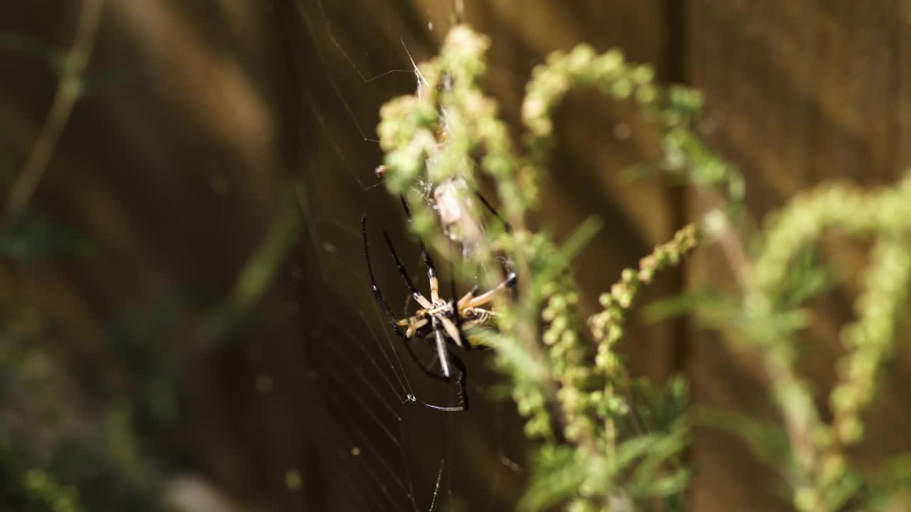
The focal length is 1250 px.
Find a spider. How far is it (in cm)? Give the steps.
Position in the image: (435, 316)
Edge pixels: (364, 216), (467, 409)
Apparent size = sqrt((467 - 364)**2 + (409 - 216)**2) = 219 px
Real size ~ 5.2 cm
Depth = focal length * real size / apparent size = 1250 * 5.2 / 219 = 29.7 cm
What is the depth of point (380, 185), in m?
0.272
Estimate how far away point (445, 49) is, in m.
0.283
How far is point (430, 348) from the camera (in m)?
0.294
